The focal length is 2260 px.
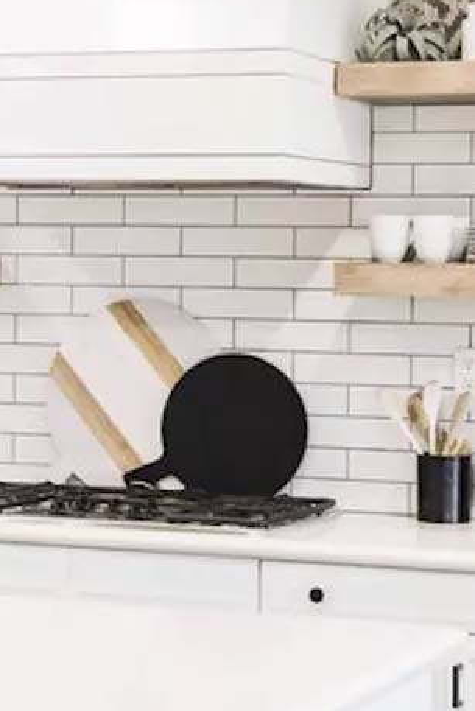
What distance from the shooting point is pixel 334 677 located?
3228mm

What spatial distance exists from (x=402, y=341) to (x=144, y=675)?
2.51m

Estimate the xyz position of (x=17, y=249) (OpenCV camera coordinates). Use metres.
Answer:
(-0.58, -0.28, 6.00)

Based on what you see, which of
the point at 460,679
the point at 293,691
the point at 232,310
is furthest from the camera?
the point at 232,310

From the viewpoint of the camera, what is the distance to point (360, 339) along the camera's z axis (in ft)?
18.6

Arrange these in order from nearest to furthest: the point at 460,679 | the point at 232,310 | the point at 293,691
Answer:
1. the point at 293,691
2. the point at 460,679
3. the point at 232,310

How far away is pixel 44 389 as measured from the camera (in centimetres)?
598

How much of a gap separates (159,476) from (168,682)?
2686 mm

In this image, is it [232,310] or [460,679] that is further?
[232,310]

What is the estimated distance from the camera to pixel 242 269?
5.77 metres

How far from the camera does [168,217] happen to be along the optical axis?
584 centimetres

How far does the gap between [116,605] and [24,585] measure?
1448 millimetres

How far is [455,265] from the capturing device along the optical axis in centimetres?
529

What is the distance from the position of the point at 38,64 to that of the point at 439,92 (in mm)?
969

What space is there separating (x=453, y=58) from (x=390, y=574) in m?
1.32

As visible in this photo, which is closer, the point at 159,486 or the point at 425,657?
the point at 425,657

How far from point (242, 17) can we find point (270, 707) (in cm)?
255

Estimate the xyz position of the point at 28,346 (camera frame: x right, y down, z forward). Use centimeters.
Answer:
(-55, -3, 600)

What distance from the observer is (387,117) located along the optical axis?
563cm

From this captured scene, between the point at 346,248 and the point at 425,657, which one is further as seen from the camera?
the point at 346,248

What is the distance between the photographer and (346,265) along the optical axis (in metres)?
5.40

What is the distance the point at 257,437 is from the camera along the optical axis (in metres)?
5.74

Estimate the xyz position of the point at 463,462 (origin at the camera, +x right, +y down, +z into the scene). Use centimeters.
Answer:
(54, 26, 541)
